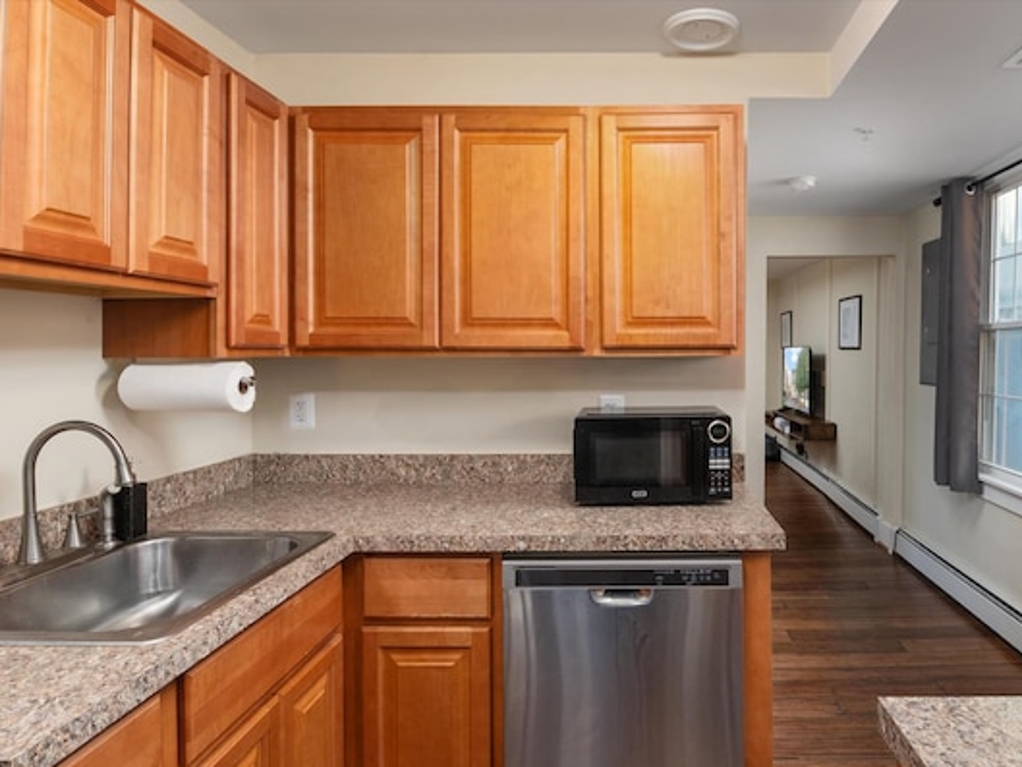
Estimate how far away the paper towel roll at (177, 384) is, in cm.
216.8
